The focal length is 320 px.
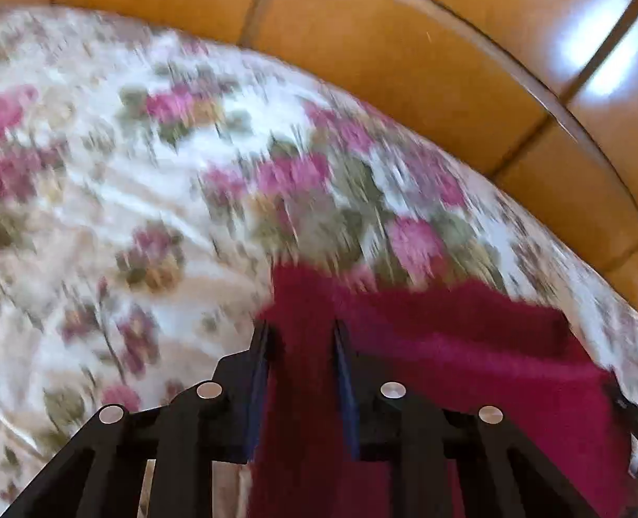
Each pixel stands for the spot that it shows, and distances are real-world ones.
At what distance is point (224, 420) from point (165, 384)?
63mm

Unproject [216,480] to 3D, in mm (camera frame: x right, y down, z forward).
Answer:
(-40, 91, 104)

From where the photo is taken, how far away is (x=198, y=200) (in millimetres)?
166

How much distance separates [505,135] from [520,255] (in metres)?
0.18

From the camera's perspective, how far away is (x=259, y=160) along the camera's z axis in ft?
0.65

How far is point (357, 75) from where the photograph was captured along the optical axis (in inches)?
13.26

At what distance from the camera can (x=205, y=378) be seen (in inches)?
4.98

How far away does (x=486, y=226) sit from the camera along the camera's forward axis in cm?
26.7

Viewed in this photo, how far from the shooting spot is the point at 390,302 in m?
0.17

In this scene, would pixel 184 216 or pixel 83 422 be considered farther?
pixel 184 216

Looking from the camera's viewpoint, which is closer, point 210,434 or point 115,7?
point 210,434

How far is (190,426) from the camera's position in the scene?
63 mm

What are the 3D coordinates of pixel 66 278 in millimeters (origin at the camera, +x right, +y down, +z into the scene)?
(-115, 10, 114)

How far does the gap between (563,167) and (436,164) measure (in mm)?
250

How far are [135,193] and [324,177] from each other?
0.12 m

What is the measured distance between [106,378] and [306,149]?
188 mm

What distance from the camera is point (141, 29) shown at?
251 millimetres

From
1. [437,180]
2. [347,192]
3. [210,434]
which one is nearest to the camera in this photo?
[210,434]

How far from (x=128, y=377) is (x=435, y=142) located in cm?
41.1

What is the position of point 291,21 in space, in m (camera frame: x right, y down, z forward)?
(-0.027, -0.272, 0.297)

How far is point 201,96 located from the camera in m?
0.20

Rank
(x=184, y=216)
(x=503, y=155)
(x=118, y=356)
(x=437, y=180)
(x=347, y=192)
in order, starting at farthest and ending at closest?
(x=503, y=155)
(x=437, y=180)
(x=347, y=192)
(x=184, y=216)
(x=118, y=356)

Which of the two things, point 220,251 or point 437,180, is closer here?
point 220,251
